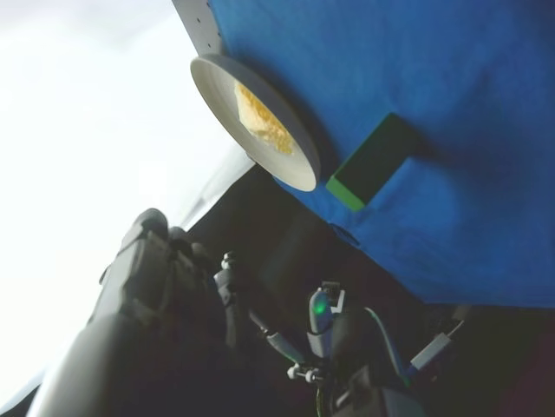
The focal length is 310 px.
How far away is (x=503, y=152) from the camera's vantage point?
0.126m

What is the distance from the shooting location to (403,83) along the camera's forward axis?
0.138 metres

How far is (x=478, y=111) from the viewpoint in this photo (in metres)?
0.119

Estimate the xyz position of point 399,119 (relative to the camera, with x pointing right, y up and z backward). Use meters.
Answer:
(0.062, 0.064, -0.161)

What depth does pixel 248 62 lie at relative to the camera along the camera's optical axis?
23.7 cm

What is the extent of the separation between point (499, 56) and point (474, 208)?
98 mm

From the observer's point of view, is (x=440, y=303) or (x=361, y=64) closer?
(x=361, y=64)

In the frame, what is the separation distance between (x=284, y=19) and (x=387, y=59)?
0.068 m

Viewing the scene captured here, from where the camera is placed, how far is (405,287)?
0.461 meters

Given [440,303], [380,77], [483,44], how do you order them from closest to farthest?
[483,44]
[380,77]
[440,303]

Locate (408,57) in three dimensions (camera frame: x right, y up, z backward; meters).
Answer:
(0.053, 0.076, -0.124)

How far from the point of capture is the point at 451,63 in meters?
0.112

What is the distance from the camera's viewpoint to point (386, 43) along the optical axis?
127 mm

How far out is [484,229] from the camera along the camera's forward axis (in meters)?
0.184

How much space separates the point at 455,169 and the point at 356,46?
82 millimetres

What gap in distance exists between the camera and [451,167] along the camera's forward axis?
161 mm

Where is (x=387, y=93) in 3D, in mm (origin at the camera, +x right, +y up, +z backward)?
(53, 74, -152)

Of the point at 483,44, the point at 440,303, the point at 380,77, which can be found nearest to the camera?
the point at 483,44

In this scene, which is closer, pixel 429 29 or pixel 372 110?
pixel 429 29

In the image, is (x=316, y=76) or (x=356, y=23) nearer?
(x=356, y=23)

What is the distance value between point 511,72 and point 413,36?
39mm

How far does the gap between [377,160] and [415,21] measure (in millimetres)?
66

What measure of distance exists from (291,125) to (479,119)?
0.476 feet
